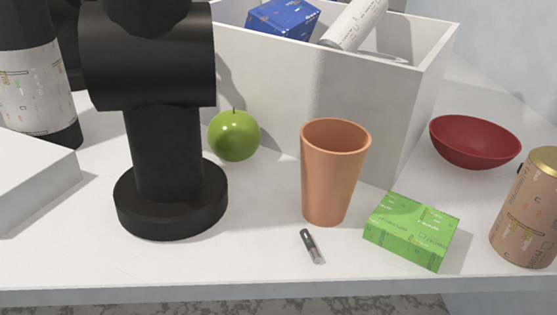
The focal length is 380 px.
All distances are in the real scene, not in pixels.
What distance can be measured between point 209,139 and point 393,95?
247mm

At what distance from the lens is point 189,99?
35.3 cm

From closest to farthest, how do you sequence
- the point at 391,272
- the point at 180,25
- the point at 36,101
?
the point at 180,25
the point at 391,272
the point at 36,101

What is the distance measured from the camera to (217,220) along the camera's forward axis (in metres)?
0.442

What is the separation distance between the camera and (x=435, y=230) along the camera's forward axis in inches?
16.56

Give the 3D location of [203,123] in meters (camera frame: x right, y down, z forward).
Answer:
(-0.125, -0.057, 0.638)

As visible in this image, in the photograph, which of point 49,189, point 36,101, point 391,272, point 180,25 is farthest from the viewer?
point 36,101

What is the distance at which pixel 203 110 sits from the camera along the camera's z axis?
0.624m

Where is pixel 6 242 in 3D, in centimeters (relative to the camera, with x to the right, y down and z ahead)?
(-29.0, 9.1, 40.8)

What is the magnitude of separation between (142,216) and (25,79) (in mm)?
240

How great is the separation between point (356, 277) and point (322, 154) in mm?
132

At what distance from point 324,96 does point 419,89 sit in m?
0.119

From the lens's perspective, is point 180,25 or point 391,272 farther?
point 391,272

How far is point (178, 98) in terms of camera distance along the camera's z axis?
0.348 metres

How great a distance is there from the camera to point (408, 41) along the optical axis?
0.653 meters

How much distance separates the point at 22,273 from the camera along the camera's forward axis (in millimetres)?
376

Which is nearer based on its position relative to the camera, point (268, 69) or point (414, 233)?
point (414, 233)

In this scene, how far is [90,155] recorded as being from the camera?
0.548 meters

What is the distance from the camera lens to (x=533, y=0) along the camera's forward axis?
0.756 m

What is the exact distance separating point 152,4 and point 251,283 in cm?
27.2

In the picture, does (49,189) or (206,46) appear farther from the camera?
(49,189)

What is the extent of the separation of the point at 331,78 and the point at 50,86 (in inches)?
14.19

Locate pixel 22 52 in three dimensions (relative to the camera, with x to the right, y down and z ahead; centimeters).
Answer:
(-30.4, -12.4, 45.5)
